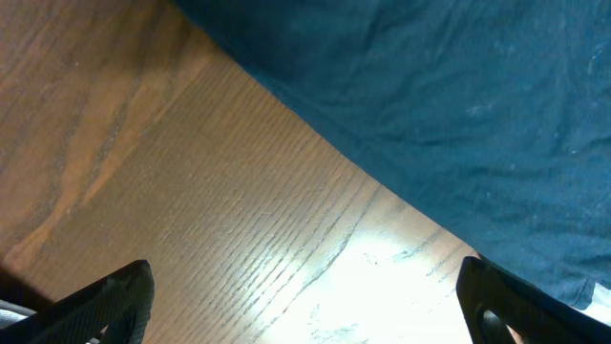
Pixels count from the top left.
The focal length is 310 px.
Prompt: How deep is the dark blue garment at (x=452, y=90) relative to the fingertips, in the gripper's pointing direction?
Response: To be level with the dark blue garment at (x=452, y=90), the gripper must still advance 0.143 metres.

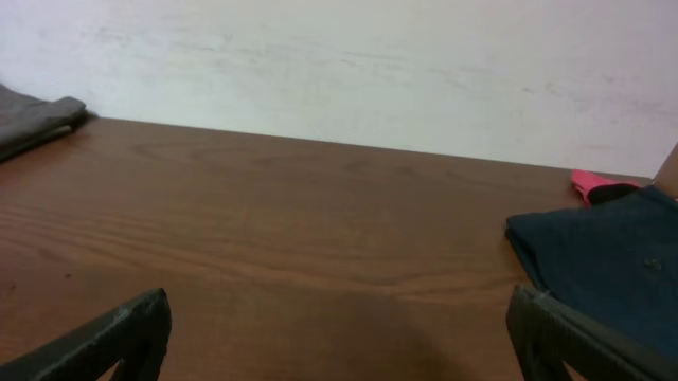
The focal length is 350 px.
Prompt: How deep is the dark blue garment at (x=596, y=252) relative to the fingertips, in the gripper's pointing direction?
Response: To be level with the dark blue garment at (x=596, y=252), the gripper must still advance 0.221 metres.

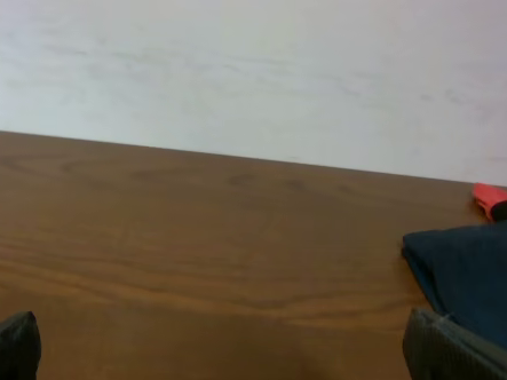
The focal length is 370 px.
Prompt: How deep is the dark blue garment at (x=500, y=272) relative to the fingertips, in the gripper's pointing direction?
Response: To be level with the dark blue garment at (x=500, y=272), the gripper must still advance 0.221 metres.

